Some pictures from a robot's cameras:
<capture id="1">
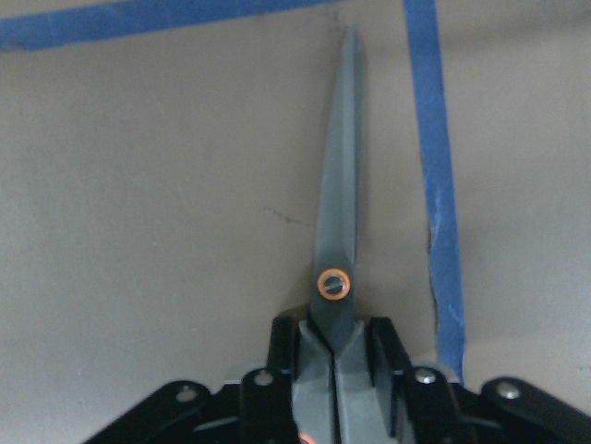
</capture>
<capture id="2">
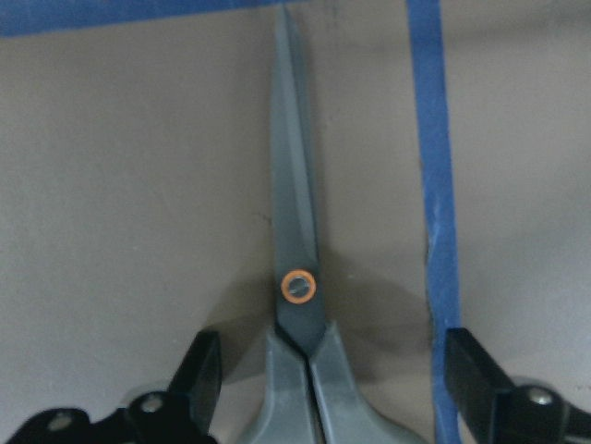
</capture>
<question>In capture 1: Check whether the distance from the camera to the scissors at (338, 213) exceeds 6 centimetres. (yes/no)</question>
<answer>Yes</answer>
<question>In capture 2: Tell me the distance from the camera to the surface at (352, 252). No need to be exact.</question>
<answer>Approximately 14 centimetres</answer>
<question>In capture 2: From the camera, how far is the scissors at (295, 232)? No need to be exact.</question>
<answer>Approximately 13 centimetres</answer>
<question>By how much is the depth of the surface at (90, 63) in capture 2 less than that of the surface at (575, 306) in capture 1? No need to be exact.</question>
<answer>3 centimetres</answer>
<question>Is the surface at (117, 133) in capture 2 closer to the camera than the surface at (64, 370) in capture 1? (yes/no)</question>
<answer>Yes</answer>
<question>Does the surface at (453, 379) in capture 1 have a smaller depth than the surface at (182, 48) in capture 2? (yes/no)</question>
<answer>No</answer>
